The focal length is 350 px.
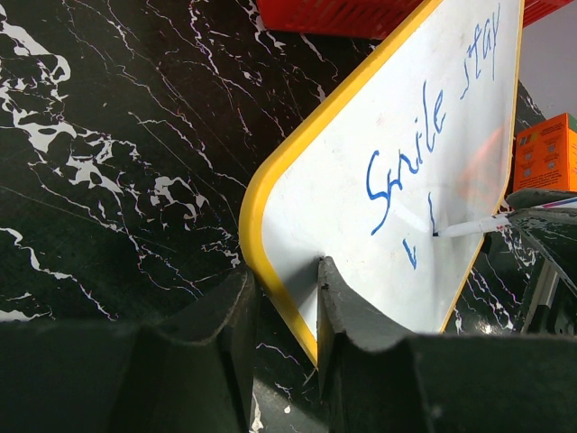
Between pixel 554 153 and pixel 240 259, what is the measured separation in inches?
17.63

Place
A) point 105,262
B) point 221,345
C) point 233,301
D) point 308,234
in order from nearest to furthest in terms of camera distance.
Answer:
point 221,345 < point 233,301 < point 308,234 < point 105,262

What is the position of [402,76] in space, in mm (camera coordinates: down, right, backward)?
(-69, 54, -168)

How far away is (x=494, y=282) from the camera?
43.0 cm

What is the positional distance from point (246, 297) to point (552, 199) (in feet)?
0.660

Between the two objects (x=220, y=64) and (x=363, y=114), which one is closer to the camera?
(x=363, y=114)

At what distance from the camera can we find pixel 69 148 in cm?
23.9

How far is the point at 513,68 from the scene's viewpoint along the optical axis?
33.3 cm

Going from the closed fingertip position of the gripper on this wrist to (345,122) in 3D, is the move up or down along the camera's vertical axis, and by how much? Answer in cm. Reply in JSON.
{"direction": "up", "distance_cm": 5.8}

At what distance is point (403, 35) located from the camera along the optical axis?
0.160m

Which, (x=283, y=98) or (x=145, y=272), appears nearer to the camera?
(x=145, y=272)

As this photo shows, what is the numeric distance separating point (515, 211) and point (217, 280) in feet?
0.676

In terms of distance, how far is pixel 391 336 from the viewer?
7.1 centimetres

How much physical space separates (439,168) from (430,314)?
11.8cm

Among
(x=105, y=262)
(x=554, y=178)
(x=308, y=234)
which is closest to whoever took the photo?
(x=308, y=234)

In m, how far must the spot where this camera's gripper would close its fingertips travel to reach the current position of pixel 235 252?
0.137

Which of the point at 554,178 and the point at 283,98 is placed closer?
the point at 283,98

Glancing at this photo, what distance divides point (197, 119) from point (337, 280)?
223 mm

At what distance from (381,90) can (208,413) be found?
0.463 ft

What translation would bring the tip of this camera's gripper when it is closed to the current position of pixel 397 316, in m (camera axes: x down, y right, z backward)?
(0.041, 0.069, -0.072)

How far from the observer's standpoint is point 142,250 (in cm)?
24.7

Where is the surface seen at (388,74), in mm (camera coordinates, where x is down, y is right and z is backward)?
(-65, 44, -157)

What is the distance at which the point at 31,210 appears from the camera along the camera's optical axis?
22.1cm

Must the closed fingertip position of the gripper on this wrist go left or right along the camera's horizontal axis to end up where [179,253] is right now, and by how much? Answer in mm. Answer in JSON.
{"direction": "left", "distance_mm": 79}

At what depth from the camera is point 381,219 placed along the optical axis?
181mm

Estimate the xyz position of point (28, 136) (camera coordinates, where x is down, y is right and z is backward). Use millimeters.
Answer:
(-55, -173, -229)

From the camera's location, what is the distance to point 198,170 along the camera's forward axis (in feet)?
0.919
